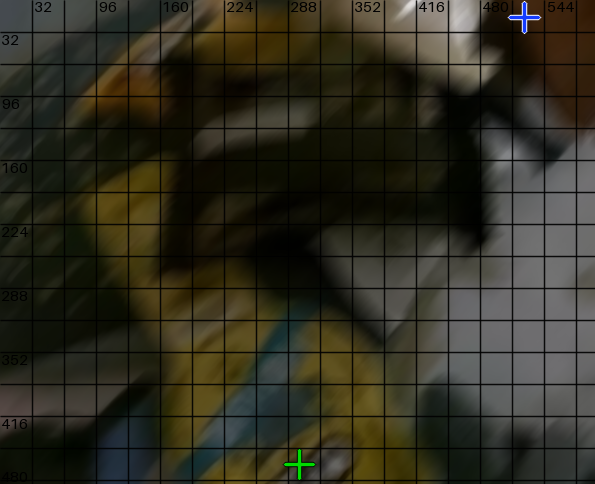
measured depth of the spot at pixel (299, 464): 15.0 cm
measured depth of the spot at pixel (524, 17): 16.7 cm
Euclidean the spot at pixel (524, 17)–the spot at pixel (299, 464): 12.7 cm
